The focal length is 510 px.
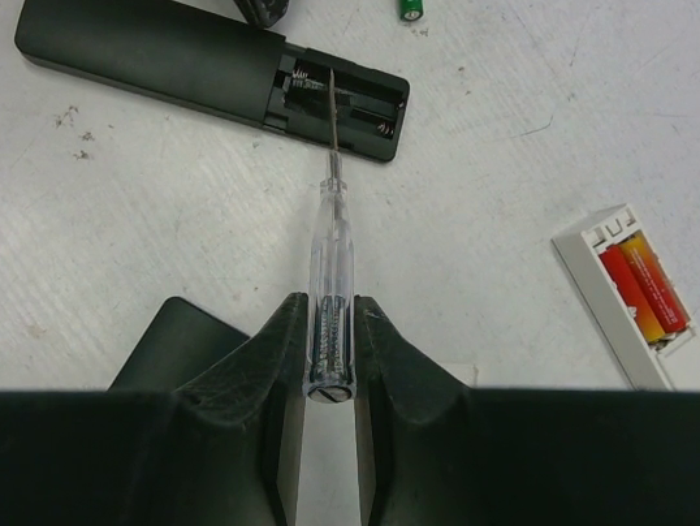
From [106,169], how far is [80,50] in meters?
0.04

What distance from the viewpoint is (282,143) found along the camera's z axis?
20.8 centimetres

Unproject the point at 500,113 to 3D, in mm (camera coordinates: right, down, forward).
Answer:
(69, -68, 233)

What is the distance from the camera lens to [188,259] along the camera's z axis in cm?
19.6

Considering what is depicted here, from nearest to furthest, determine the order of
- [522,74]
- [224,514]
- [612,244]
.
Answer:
[224,514] → [612,244] → [522,74]

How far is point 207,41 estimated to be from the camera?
194 millimetres

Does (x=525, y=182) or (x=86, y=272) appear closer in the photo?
(x=86, y=272)

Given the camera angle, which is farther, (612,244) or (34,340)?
(612,244)

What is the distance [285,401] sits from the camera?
0.253 feet

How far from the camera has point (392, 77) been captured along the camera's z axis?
0.21m

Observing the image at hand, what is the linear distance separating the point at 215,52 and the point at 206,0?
0.105 feet

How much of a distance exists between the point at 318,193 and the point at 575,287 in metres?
0.12

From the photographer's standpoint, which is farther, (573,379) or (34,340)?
(573,379)

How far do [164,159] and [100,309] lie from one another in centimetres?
6.2

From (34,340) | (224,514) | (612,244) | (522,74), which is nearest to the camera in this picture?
(224,514)

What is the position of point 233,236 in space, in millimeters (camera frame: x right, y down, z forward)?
(-46, -11, 200)

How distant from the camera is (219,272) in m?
0.20

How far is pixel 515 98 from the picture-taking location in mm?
236

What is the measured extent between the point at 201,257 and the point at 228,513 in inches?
6.07

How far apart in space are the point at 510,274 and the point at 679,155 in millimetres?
113

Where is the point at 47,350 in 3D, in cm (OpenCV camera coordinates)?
(-10.9, 3.2, 18.2)

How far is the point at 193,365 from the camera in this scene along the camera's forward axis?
187mm

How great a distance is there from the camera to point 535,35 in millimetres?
242
